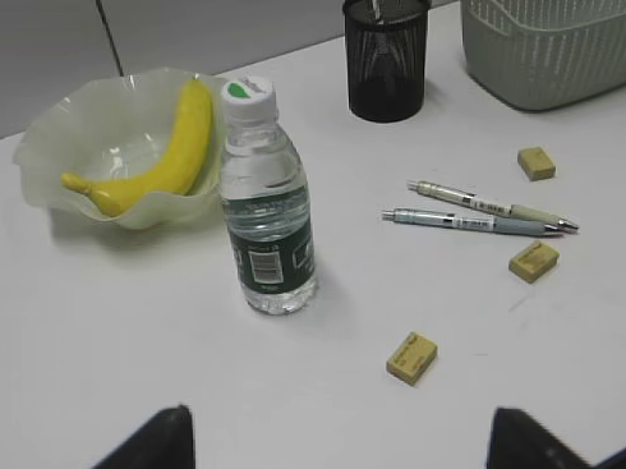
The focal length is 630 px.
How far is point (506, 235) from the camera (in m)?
0.508
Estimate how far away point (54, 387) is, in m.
0.433
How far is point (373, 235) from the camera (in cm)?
51.8
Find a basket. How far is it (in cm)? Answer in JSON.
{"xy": [544, 54], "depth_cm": 56.5}
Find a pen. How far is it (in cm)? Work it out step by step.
Location: (424, 188)
Edge pixels: (408, 185), (578, 228)
Apparent span = √((578 − 408)² + (228 − 185)²) = 175 px
Actual span ≈ 14.4 cm
Depth = focal length × actual span / apparent span = 630 × 14.4 / 175 = 51.8 cm
